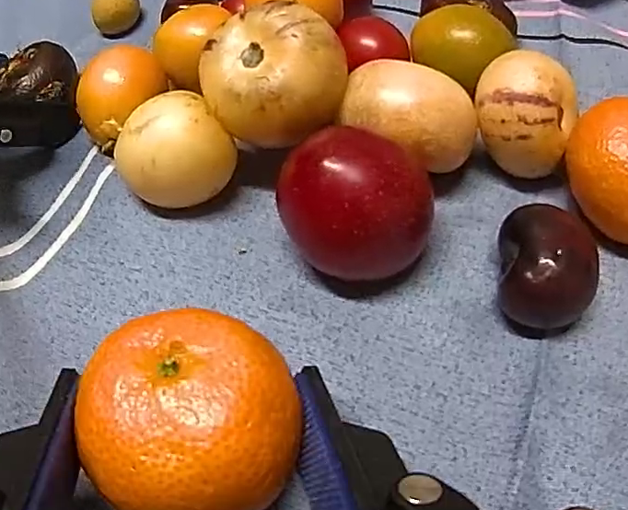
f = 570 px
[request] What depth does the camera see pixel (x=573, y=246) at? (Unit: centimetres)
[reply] 13.4 centimetres
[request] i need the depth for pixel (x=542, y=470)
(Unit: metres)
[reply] 0.116 metres
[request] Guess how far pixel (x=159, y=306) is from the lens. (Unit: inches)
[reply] 6.1 inches
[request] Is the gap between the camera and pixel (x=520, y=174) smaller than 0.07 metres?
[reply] no
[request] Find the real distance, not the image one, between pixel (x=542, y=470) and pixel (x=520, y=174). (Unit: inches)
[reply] 3.7 inches
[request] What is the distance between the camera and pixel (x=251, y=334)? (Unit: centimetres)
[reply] 10.9 centimetres
